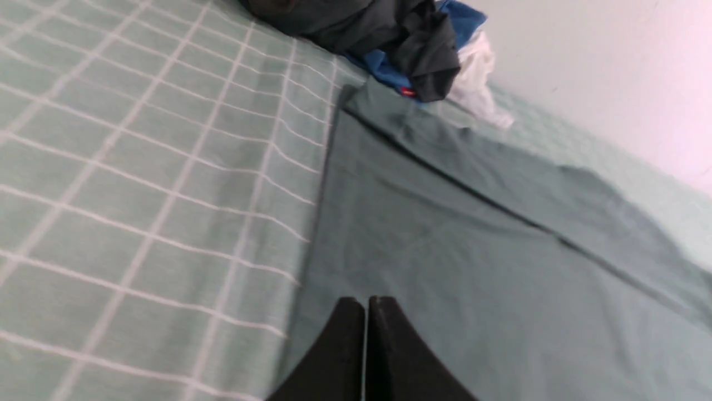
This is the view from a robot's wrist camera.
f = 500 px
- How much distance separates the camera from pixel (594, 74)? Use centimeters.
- Roughly 78.3 centimeters
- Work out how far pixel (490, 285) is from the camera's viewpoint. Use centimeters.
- Roughly 40.6 centimeters
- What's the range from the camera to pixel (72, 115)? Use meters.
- Roughly 0.315 meters
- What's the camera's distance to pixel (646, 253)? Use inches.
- Roughly 24.6 inches
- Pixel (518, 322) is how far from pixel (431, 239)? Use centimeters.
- Roughly 9.2 centimeters
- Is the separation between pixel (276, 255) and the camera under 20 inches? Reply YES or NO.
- YES
